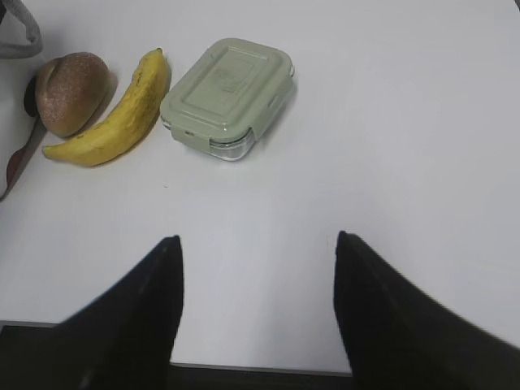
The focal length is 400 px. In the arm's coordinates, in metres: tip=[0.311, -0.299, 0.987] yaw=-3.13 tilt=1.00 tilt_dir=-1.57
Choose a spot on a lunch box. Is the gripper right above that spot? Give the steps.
Lunch box: at (228, 93)
Spot straight below the gripper: (250, 371)
Offset right in the picture: about -0.021 m
Offset up in the picture: about 0.247 m
Picture right, in the arm's axes = (cos(yaw), sin(yaw)) = (cos(-3.13), sin(-3.13)) = (-1.000, -0.012)
Picture up, in the arm's axes = (-sin(yaw), cos(yaw)) = (0.012, -1.000)
Move = offset right * picture right + offset up * picture up = -0.021 * (-1.000, -0.012) + 0.247 * (0.012, -1.000) = (0.024, -0.247) m
Target = tip + move = (0.311, -0.299) + (0.024, -0.247) = (0.335, -0.546) m
Distance to move = sqrt(0.024^2 + (-0.247)^2) = 0.248 m
Lined up (within 0.02 m)? 0.248 >= 0.02, so no
